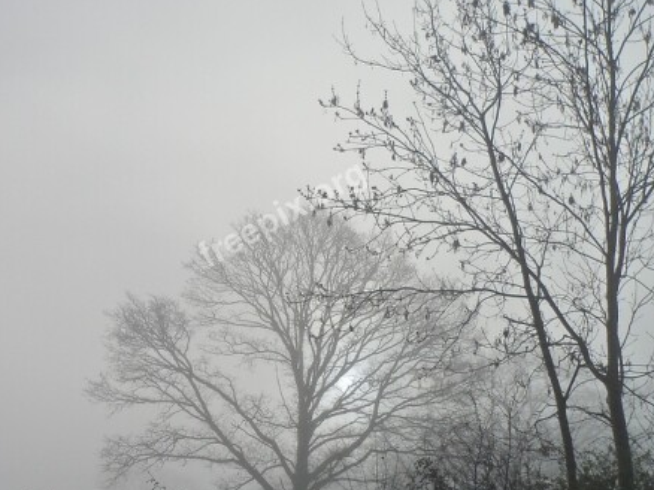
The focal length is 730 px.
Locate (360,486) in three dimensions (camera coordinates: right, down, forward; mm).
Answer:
(881, 6383, 18977)

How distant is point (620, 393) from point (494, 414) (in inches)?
128

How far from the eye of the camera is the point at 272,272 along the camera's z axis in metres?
20.4

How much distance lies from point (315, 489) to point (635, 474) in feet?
40.9

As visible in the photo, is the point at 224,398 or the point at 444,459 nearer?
the point at 444,459

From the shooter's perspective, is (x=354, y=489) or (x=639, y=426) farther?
(x=354, y=489)

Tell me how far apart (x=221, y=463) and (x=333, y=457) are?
315cm

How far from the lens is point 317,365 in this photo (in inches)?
790

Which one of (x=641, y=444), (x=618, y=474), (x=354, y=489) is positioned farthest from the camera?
(x=354, y=489)

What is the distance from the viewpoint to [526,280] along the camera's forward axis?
32.4 feet

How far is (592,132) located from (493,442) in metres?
4.43

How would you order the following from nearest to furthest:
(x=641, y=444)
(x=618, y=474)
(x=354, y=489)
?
(x=618, y=474) → (x=641, y=444) → (x=354, y=489)

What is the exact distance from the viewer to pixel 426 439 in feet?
57.7

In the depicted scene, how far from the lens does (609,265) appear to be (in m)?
9.57

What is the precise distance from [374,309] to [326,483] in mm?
10424

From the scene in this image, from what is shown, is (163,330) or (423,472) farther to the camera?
(163,330)

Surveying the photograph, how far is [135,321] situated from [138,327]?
0.68ft

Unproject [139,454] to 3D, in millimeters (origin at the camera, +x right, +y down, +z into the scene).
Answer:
(-5070, 5702, 19434)

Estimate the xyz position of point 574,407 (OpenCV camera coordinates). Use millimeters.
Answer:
(2963, 1959, 8698)

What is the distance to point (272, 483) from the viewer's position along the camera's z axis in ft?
65.6

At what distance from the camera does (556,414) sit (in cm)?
910

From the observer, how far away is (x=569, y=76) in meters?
10.3

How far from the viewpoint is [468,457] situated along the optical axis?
358 inches
